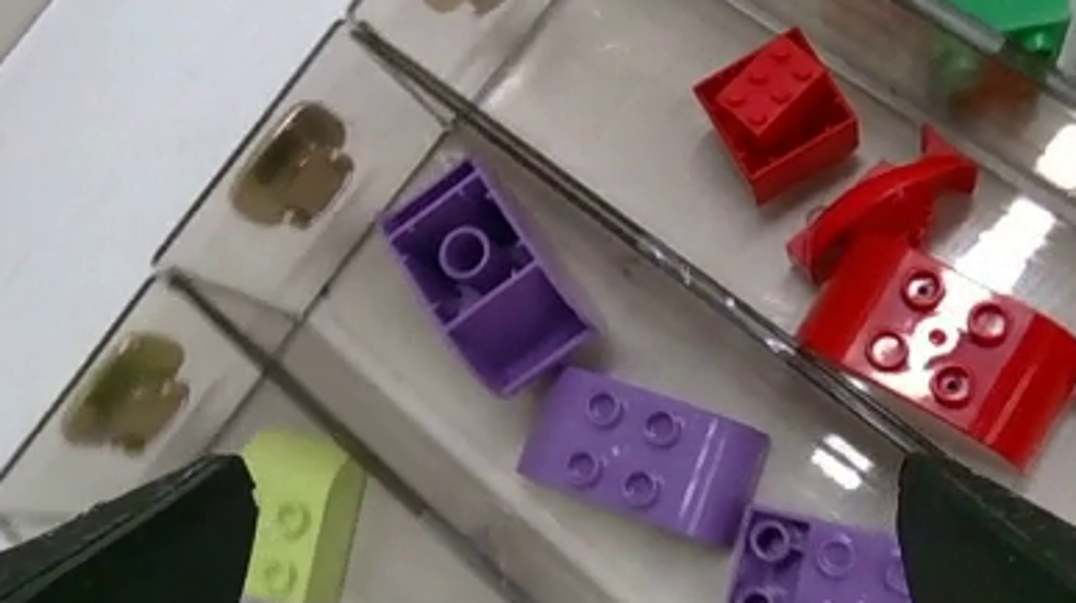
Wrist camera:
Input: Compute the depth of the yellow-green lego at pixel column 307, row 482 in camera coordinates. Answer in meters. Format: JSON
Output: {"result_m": 0.302}
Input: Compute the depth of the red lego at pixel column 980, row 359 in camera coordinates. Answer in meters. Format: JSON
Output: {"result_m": 0.242}
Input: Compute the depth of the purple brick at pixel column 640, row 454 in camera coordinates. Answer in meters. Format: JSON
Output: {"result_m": 0.276}
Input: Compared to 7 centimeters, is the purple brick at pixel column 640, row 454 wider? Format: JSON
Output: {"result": false}
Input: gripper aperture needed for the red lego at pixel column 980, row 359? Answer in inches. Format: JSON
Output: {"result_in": 1.2}
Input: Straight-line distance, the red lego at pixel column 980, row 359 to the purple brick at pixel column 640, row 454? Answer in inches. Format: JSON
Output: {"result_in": 3.4}
